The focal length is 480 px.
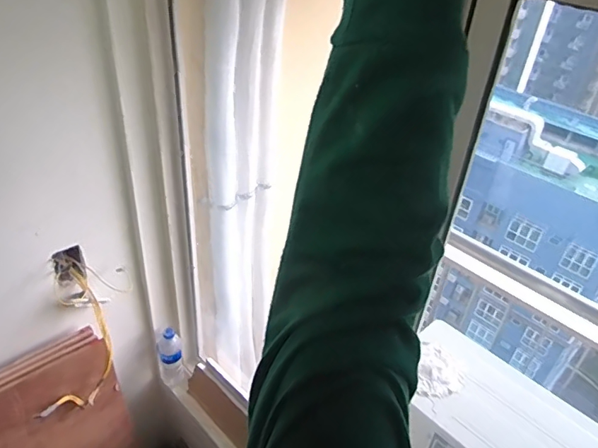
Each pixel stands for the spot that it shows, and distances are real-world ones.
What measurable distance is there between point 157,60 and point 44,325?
626mm

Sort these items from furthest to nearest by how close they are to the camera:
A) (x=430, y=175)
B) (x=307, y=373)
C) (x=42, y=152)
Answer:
(x=42, y=152) → (x=430, y=175) → (x=307, y=373)

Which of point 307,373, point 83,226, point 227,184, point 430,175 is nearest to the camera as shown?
point 307,373

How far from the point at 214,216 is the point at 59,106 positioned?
42.1 cm

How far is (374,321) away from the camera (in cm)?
27.2

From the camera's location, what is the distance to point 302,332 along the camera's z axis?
0.276 metres

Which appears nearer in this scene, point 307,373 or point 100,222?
point 307,373

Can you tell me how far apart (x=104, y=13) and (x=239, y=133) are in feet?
1.197

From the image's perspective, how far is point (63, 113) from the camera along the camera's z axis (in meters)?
0.924

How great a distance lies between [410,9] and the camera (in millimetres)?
248

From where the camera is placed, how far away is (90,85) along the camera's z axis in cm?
91.3

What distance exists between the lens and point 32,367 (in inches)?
40.27

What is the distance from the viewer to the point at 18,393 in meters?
1.007

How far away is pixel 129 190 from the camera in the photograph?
3.447 ft

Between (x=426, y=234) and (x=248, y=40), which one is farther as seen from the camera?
(x=248, y=40)

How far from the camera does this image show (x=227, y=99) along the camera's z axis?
1.060 m

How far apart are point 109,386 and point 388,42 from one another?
1132 mm

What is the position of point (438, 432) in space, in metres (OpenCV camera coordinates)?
(0.333, 0.497, 1.150)

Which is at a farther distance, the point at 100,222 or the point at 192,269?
the point at 192,269

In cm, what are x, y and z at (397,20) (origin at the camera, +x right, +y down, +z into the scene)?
(5.1, -10.6, 25.1)

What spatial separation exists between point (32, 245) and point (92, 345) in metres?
0.256

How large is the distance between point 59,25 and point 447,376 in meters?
1.146

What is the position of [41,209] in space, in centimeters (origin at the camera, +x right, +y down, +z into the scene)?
(-52.6, -3.0, 98.4)
